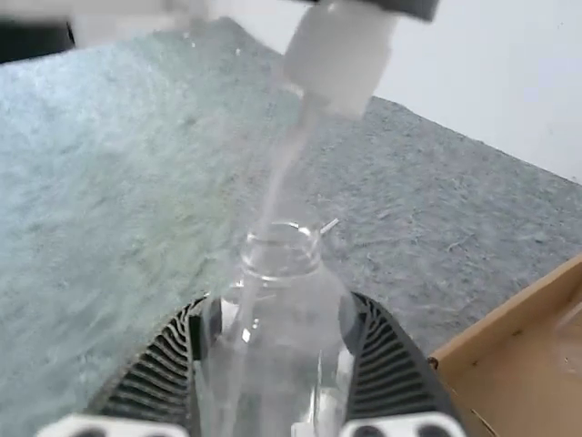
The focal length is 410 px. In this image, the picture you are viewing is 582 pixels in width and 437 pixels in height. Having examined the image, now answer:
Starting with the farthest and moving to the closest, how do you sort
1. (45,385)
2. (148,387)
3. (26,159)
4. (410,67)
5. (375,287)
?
1. (410,67)
2. (26,159)
3. (375,287)
4. (45,385)
5. (148,387)

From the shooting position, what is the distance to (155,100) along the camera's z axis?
1.322ft

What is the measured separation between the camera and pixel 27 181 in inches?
12.47

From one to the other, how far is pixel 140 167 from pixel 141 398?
0.926ft

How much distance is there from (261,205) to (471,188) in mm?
175

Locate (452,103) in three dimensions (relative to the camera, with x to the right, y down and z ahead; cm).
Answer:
(15.6, -11.8, 41.9)

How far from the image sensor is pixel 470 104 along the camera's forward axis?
408 mm

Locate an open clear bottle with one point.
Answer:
[275, 264]

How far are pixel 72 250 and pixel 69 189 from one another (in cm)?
6.2

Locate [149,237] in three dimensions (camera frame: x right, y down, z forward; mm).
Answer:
(-104, 12, 286)

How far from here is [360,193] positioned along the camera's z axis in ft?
1.09

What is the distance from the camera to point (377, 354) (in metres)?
0.09

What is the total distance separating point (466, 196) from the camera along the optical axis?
33.5 centimetres

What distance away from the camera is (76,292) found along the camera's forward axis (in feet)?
0.83

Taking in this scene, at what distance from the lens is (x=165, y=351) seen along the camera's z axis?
3.76 inches

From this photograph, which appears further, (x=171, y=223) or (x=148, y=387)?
(x=171, y=223)

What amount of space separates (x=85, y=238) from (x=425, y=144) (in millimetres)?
294

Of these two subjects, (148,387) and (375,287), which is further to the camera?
(375,287)
